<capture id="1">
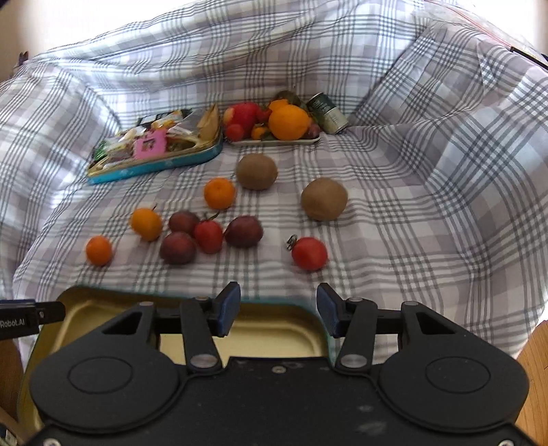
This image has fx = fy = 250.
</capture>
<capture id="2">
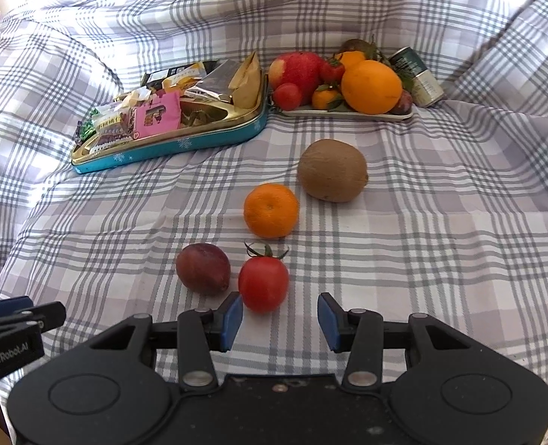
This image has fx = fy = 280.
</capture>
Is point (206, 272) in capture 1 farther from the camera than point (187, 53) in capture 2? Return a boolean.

False

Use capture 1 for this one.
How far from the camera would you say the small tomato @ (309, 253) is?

0.249 metres.

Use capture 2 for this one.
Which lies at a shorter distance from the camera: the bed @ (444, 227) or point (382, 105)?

The bed @ (444, 227).

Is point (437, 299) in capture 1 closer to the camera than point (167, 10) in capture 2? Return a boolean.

True

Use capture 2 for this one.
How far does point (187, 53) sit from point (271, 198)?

0.389 metres.

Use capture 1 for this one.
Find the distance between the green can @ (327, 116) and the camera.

0.511 metres.

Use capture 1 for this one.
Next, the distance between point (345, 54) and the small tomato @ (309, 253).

0.444 metres.

